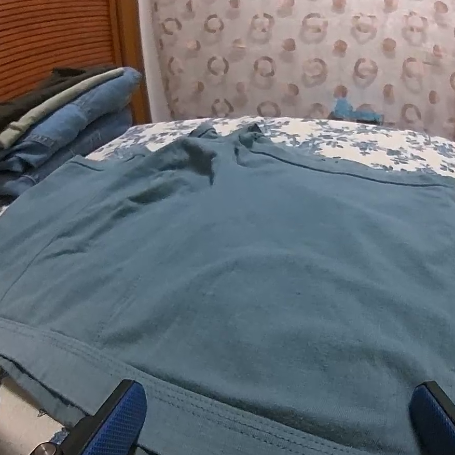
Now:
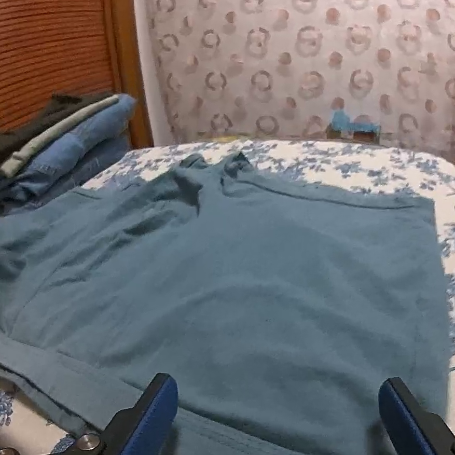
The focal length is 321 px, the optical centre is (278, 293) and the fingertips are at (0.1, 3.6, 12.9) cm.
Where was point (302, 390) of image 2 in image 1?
[347, 371]
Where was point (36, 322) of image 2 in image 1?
[27, 298]
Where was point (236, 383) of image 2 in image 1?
[269, 365]
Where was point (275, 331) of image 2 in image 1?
[308, 305]
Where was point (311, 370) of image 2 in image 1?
[354, 348]
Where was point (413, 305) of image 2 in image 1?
[452, 281]
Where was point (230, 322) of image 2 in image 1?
[255, 294]
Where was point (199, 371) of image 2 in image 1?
[221, 353]
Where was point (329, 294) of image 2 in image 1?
[364, 266]
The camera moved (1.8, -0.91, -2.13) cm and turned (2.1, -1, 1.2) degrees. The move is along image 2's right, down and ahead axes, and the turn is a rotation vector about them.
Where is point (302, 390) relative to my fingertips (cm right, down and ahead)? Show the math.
Same point in image 1: (347, 371)
Lens distortion: small
With the camera's turn undone = (347, 371) rotated by (-2.1, 1, -1.2) degrees = (355, 382)
Parallax in x = 355 - 302 = 53 px
Pixels from centre = 355 - 278 = 77 px
Depth = (focal length × move right - pixels from centre × move ahead) / parallax = (321 × 1.8 - 77 × (-2.13)) / 53 = (577.8 - (-164.01)) / 53 = 741.81 / 53 = 14.0 cm
Right of the camera ≈ 1.1 cm
Down from the camera ≈ 4.4 cm
From the fingertips = (right, down, depth) - fingertips = (1.1, 4.4, 14.0) - (0.1, 3.6, 12.9) = (1.0, 0.8, 1.1) cm
Between the fingers? maybe
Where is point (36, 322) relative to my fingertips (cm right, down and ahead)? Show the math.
Same point in image 1: (27, 298)
Lens distortion: too large to triangulate
Depth by eye ≈ 18.0 cm
Right of the camera ≈ -17.3 cm
Down from the camera ≈ 2.1 cm
From the fingertips = (right, down, depth) - fingertips = (-17.3, 2.1, 18.0) - (0.1, 3.6, 12.9) = (-17.4, -1.5, 5.1) cm
Between the fingers? no
